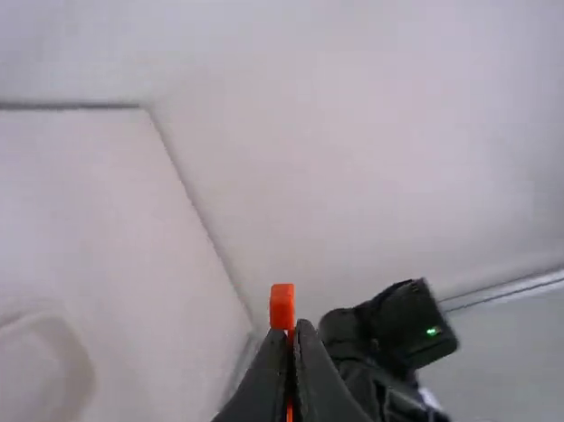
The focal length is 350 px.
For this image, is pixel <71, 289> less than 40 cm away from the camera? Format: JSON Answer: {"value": false}
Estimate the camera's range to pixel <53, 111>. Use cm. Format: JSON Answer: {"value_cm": 62.1}
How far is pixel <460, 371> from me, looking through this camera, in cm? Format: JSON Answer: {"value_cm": 95.7}
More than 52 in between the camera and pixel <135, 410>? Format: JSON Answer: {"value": false}
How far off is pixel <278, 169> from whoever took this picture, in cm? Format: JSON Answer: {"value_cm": 91.4}
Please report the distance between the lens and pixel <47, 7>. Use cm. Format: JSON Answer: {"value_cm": 38.1}
